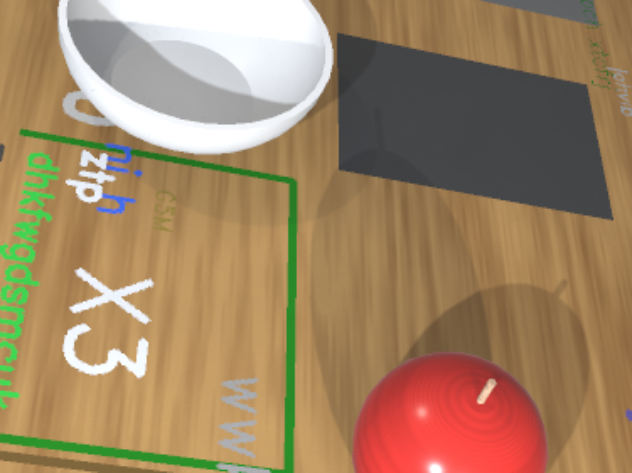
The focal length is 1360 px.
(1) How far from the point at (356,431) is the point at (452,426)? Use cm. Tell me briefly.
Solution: It's about 3.7 cm.
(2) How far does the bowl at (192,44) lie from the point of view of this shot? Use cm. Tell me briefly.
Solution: The bowl at (192,44) sits about 56.1 cm away.
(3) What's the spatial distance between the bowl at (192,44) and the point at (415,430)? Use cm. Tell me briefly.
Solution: They're about 21.9 cm apart.
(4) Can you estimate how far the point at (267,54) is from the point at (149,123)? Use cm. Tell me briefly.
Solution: Approximately 8.8 cm.
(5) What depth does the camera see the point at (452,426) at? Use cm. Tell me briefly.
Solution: About 40.7 cm from the camera.
